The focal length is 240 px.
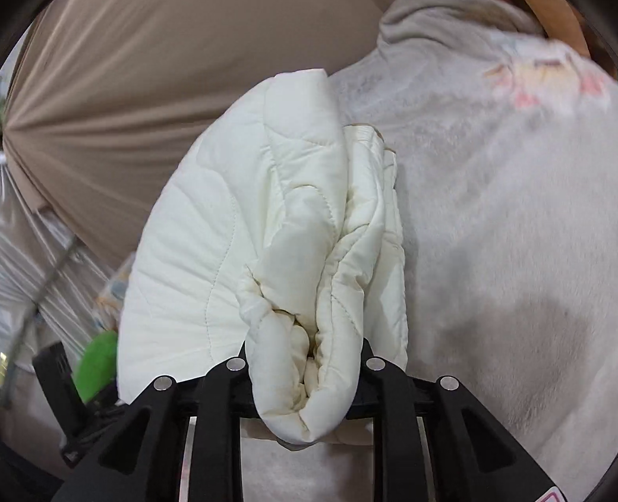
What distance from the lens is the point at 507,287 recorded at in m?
0.09

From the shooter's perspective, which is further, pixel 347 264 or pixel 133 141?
pixel 133 141

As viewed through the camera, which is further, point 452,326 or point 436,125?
point 436,125

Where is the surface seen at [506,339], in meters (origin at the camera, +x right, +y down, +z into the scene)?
(0.092, 0.040, 0.080)

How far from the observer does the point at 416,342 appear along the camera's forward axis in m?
0.11

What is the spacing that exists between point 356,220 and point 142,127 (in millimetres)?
688

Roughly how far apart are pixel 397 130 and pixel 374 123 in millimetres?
53

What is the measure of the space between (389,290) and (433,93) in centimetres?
29.6

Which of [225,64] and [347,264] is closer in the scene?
[347,264]

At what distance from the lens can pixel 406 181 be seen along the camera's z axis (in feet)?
0.64

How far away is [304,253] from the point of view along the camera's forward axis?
0.295 ft

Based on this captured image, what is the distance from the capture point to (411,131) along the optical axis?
0.23 meters

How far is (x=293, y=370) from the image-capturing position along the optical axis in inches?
2.78

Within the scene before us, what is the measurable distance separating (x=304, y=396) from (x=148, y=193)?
2.503ft

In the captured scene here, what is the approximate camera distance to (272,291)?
8.5 cm

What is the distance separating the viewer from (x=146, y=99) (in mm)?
426

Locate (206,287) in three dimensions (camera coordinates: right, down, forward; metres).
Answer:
(-0.063, 0.022, 0.141)

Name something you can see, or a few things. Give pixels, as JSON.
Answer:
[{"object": "cream quilted jacket", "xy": [268, 230]}]
